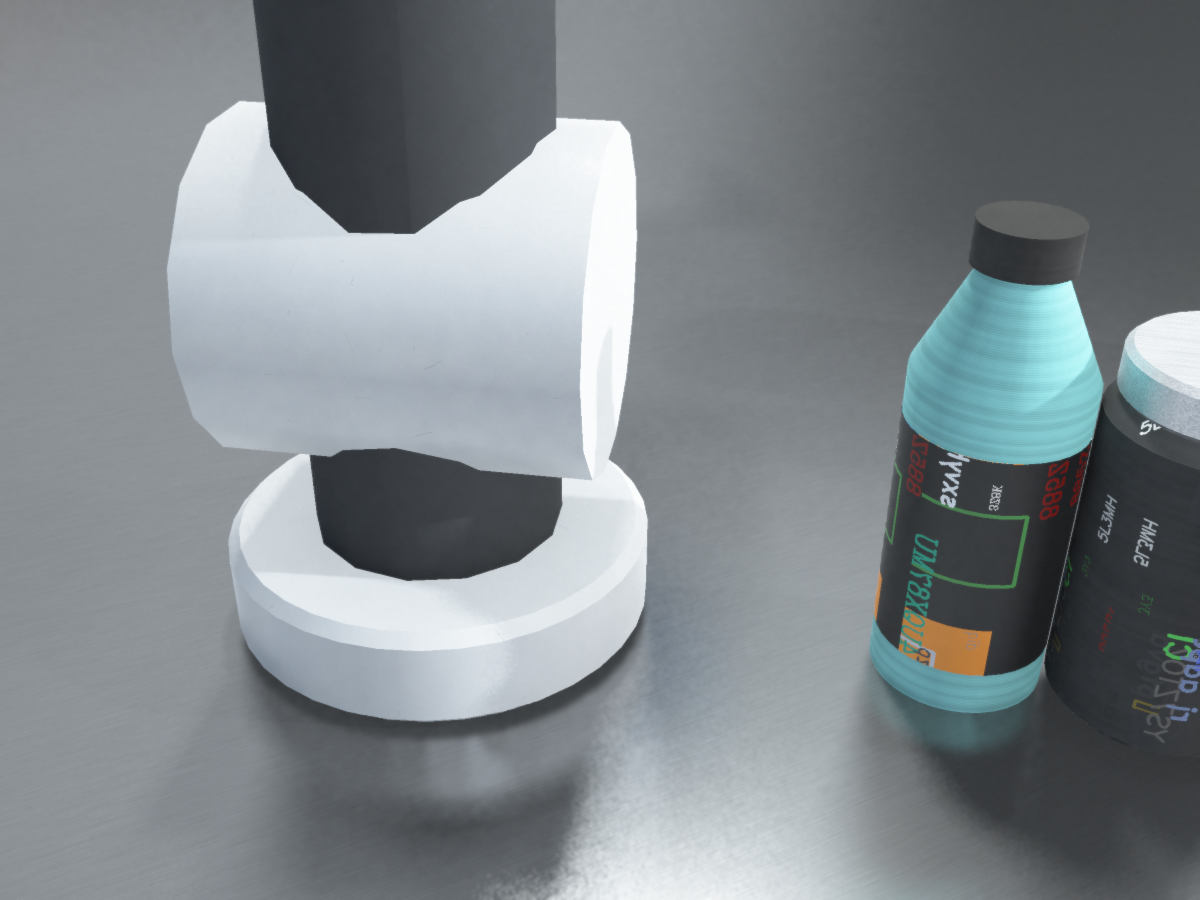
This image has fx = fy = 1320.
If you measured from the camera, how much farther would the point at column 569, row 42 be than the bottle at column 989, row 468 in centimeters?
around 80.3 cm
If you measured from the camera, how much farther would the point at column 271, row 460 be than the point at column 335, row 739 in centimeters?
around 14.3 cm
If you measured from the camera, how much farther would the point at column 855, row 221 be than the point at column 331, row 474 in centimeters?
around 38.0 cm
